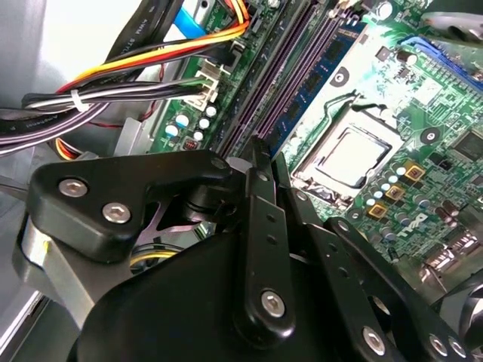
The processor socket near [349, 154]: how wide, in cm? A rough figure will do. Around 6 cm, I'd say.
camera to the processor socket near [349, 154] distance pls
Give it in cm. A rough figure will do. I'd say 19 cm.
